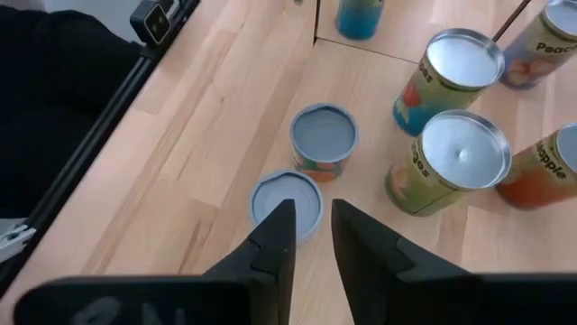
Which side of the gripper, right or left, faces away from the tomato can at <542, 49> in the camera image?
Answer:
left
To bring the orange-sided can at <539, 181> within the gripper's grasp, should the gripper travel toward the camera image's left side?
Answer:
no
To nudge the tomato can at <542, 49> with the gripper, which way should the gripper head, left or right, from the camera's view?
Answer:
right
